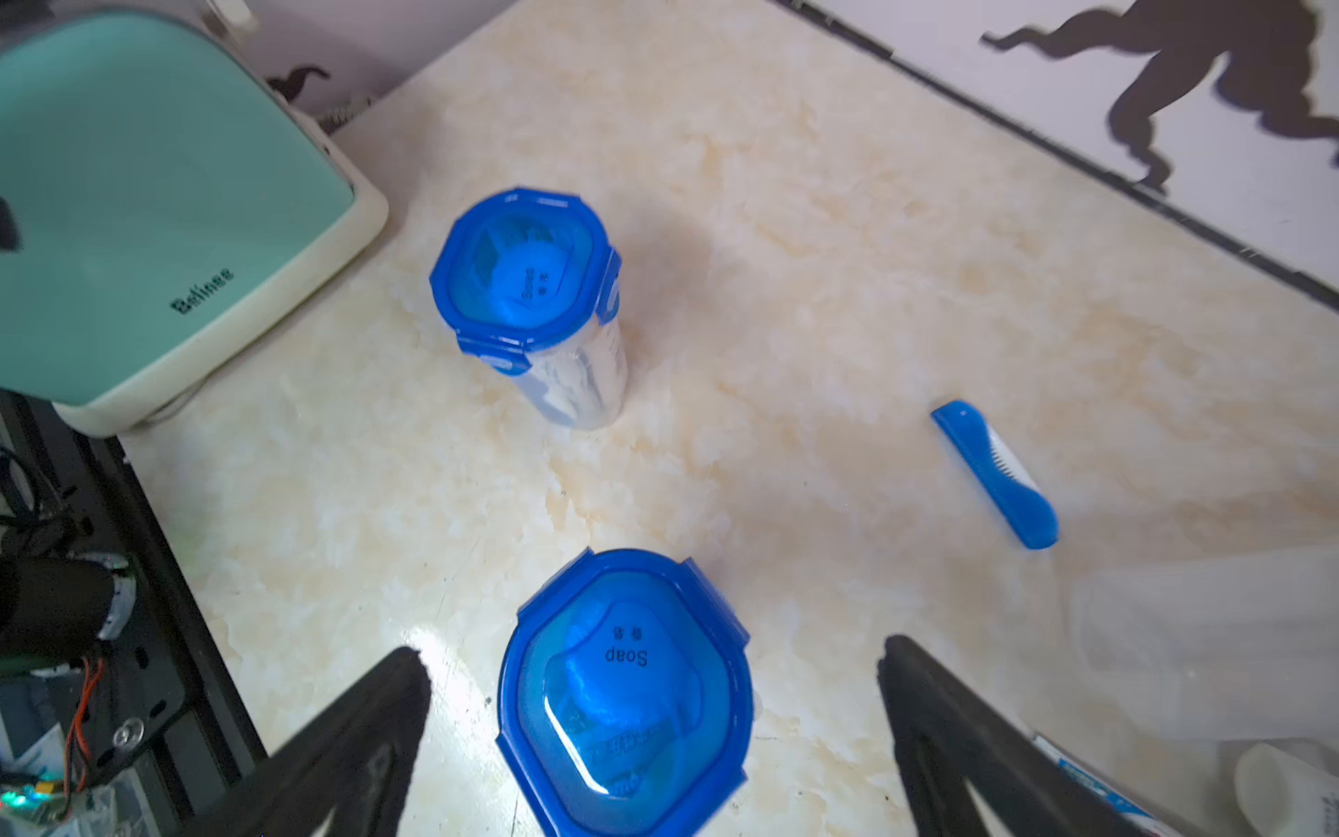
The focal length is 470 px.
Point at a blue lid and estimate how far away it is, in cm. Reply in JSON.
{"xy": [625, 690], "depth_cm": 15.8}
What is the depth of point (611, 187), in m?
0.419
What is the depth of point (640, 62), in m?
0.471
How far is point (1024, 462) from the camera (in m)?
0.317
